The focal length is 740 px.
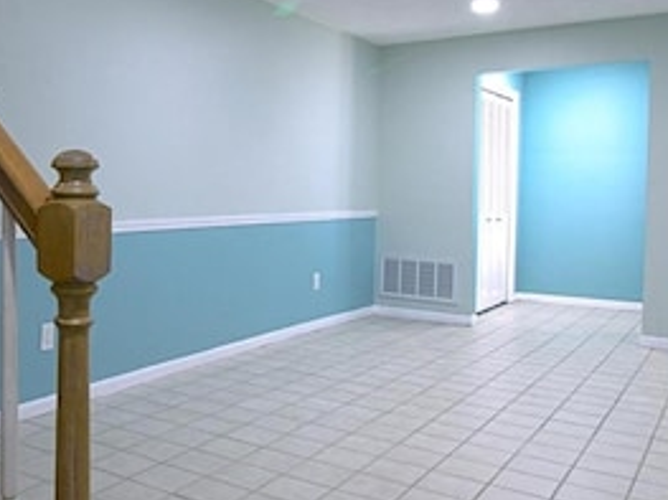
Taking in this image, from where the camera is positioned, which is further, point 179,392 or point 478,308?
point 478,308

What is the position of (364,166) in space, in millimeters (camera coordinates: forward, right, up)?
(6562, 208, 729)

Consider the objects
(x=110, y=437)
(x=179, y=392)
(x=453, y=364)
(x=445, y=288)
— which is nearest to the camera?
(x=110, y=437)

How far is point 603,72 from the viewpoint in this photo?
7670 millimetres

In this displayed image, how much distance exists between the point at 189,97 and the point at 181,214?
0.70 metres

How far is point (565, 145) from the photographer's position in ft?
26.0

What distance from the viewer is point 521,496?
305 cm

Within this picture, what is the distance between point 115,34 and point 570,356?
12.3ft

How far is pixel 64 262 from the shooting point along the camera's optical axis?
1.05 m

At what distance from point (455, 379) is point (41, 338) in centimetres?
250

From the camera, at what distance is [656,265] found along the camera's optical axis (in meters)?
6.04

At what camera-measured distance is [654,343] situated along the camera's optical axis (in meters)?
6.04

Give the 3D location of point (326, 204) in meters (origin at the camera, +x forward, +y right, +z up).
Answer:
(5.97, -0.10, 0.37)

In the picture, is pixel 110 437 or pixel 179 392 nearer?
pixel 110 437

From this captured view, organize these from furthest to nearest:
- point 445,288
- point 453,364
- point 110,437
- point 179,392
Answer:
1. point 445,288
2. point 453,364
3. point 179,392
4. point 110,437

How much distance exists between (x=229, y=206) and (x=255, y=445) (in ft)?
6.08

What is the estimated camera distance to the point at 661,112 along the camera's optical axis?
5.96 meters

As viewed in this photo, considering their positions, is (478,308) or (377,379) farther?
(478,308)

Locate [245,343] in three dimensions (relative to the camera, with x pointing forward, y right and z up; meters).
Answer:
(5.01, -0.62, -0.62)

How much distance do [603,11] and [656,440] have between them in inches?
125

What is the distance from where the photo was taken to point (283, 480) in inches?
116

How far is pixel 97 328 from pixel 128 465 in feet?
3.33

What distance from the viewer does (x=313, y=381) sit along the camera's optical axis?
14.6 ft
